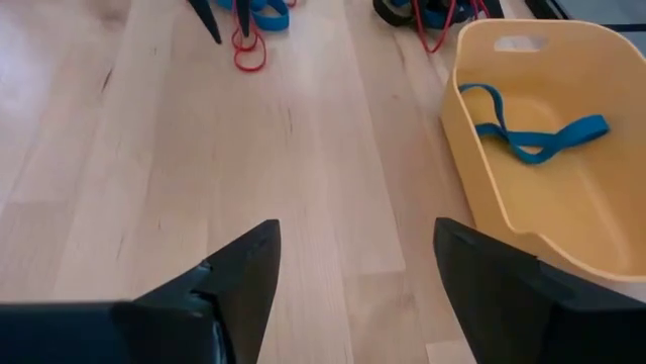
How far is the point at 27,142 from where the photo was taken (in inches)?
10.23

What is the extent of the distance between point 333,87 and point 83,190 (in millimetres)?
225

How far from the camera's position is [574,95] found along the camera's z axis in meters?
0.295

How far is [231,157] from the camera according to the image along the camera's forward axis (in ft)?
0.882

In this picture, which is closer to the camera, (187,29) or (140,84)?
(140,84)

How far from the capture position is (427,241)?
247 millimetres

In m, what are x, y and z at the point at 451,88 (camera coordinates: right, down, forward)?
(0.105, -0.074, 0.263)

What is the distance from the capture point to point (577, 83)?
29.0 cm

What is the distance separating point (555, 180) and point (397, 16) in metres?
0.232

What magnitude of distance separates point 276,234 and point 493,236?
18.3 centimetres

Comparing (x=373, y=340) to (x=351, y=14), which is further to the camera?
(x=351, y=14)

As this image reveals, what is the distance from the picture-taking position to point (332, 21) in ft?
1.204

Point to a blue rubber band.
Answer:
(530, 133)

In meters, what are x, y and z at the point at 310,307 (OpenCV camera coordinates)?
(-0.008, 0.084, 0.217)

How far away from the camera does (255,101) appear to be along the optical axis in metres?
0.300

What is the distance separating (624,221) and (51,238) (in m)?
0.426

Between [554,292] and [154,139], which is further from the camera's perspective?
[154,139]

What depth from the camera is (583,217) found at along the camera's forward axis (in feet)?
0.870
